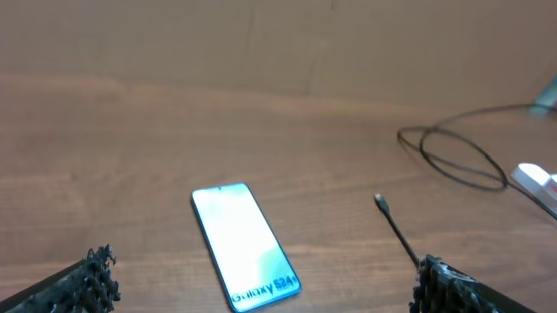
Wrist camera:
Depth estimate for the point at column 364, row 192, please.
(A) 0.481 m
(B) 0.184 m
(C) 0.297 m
(A) 0.481 m
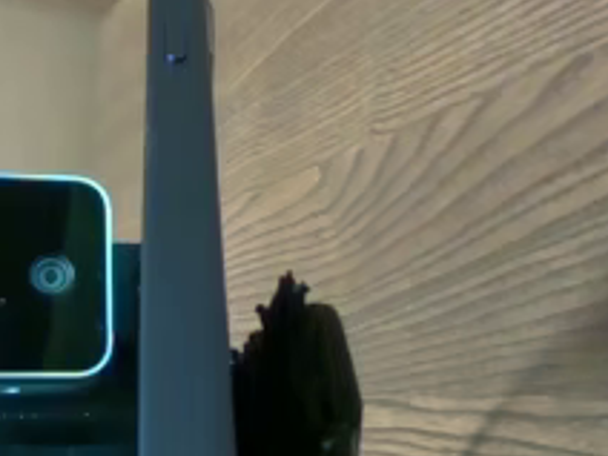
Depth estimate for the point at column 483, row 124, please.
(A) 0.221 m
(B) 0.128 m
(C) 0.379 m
(C) 0.379 m
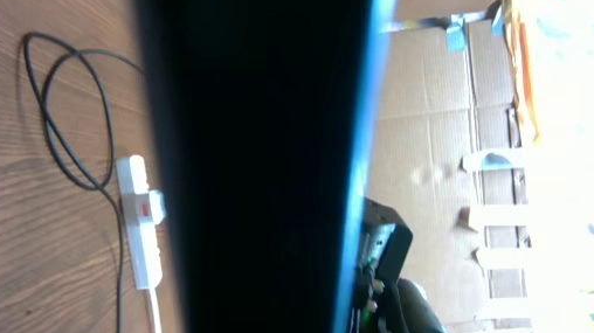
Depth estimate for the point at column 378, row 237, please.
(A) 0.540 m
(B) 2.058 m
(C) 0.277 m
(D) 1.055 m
(C) 0.277 m
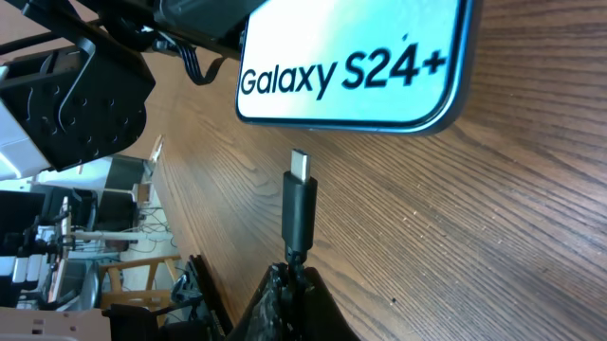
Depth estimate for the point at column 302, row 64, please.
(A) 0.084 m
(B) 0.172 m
(A) 0.084 m
